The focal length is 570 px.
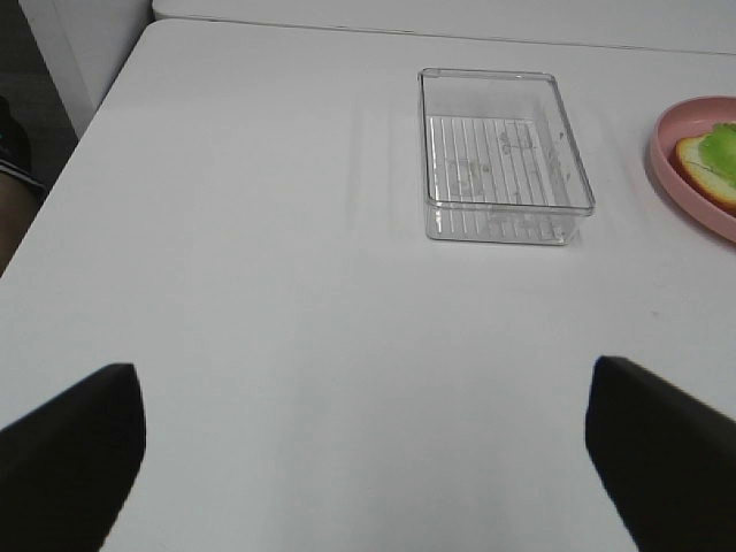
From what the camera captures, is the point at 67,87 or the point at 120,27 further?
the point at 120,27

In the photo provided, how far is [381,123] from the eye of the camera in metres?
0.580

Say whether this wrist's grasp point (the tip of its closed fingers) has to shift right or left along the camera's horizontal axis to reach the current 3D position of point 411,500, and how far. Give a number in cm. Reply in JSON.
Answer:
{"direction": "right", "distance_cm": 2.7}

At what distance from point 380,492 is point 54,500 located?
0.281m

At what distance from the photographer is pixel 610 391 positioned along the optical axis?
11.2 cm

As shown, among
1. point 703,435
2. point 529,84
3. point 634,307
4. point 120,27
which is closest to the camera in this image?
point 703,435

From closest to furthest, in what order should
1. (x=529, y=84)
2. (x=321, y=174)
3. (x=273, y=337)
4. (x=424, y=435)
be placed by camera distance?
1. (x=424, y=435)
2. (x=273, y=337)
3. (x=321, y=174)
4. (x=529, y=84)

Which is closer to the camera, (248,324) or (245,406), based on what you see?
(245,406)

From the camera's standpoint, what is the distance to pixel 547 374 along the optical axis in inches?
15.80

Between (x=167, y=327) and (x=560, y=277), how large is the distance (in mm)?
306

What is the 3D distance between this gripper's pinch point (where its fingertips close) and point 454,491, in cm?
25.7

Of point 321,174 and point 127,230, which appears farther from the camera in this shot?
point 321,174

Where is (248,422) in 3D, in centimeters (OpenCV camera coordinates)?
(-7.5, 11.1, 36.7)

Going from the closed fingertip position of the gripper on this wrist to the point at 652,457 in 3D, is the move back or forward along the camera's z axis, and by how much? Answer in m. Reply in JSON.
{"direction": "back", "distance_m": 0.022}

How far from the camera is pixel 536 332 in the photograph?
424mm

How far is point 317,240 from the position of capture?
47.2 cm

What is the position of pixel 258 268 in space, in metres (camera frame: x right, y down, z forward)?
(-0.085, 0.014, 0.450)

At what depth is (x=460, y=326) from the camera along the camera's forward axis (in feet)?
1.393

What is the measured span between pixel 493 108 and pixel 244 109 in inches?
10.07

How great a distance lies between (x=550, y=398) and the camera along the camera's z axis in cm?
38.9

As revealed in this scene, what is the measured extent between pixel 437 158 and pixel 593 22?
349mm

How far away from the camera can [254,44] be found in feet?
2.173

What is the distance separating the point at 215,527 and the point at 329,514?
0.065m

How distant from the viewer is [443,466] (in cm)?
35.4

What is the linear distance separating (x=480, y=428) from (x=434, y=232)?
0.171 meters

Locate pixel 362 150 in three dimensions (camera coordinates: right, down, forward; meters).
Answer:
(-0.003, -0.098, 0.552)

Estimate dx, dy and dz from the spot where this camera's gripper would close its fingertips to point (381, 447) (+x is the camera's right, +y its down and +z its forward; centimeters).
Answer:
(1.0, 9.3, 23.9)
